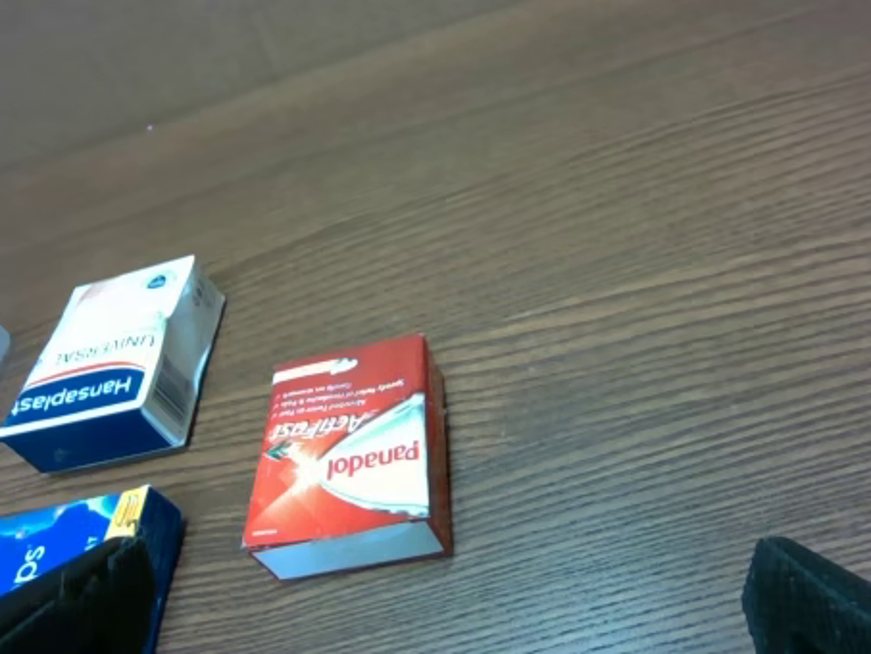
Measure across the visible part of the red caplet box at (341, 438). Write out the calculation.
Physical size ≈ 8.9 cm
Opposite edges: (335, 352), (350, 569)
Size in the image = √((350 − 335)² + (569 − 352)²) = 218 px
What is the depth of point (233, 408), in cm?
30.9
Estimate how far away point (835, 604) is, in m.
0.07
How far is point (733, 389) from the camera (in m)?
0.25
